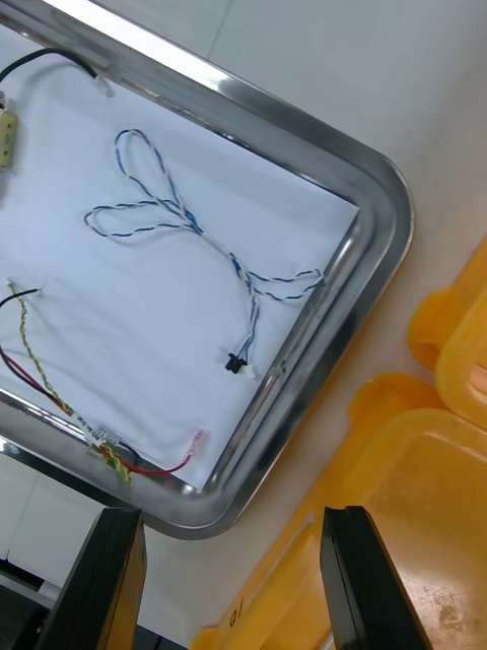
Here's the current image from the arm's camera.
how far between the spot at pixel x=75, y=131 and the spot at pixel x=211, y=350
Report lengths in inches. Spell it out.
six inches

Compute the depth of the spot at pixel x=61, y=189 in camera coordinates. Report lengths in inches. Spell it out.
nine inches

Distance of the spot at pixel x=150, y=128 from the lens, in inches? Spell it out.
nine inches

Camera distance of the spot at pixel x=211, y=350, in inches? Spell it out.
ten inches

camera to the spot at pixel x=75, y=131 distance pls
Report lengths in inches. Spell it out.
nine inches

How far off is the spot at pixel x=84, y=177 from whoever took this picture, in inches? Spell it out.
nine inches

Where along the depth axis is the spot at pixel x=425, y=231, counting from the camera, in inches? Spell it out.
nine inches

